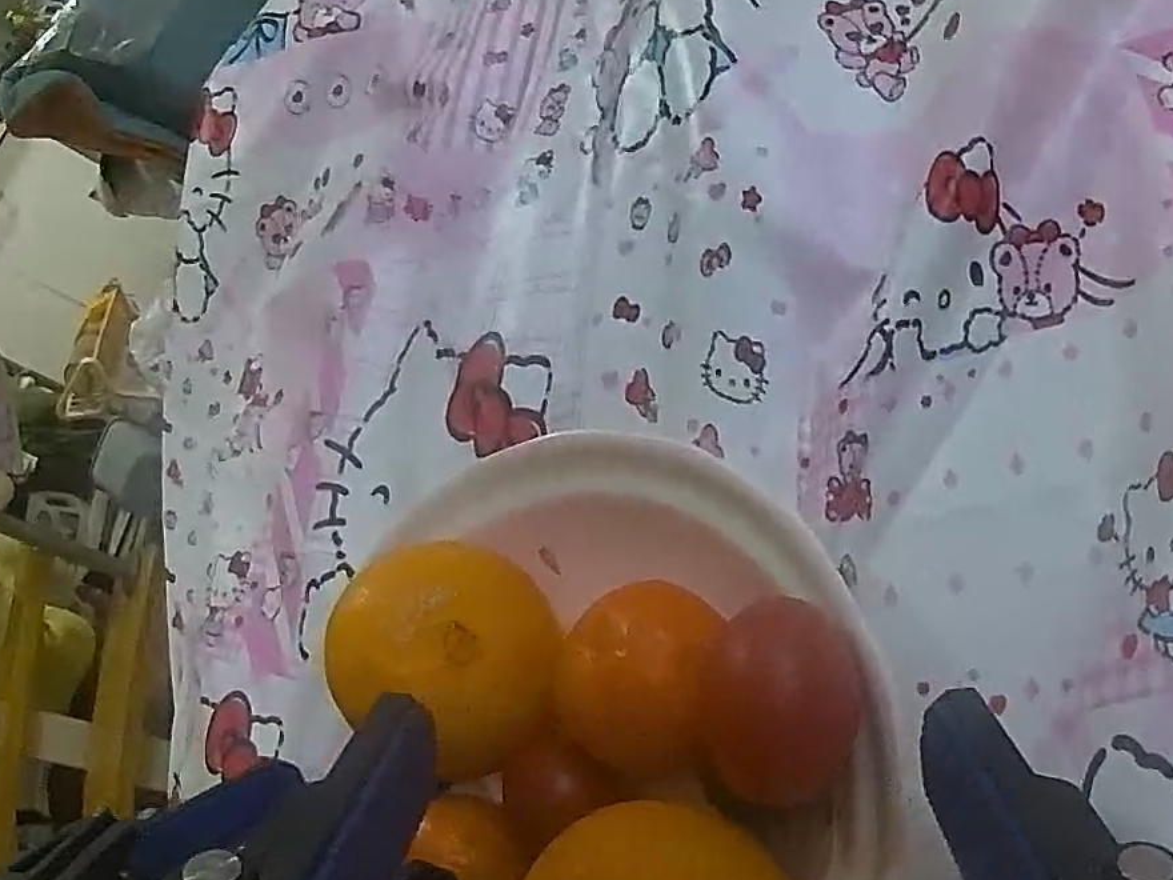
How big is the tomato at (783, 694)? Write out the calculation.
Physical size ≈ 3.9 cm
Endpoints: (783, 598), (783, 807)
Size in the image = 807 - 598 = 209 px
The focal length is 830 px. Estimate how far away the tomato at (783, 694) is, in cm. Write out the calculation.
Distance = focal length · physical size / size in the image = 830 · 3.9 / 209 = 15.5 cm
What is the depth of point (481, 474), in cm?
22.9
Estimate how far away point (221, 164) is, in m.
0.369
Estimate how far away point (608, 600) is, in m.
0.182
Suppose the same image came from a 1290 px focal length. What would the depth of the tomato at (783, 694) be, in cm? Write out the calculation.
Distance = focal length · physical size / size in the image = 1290 · 3.9 / 209 = 24.1 cm
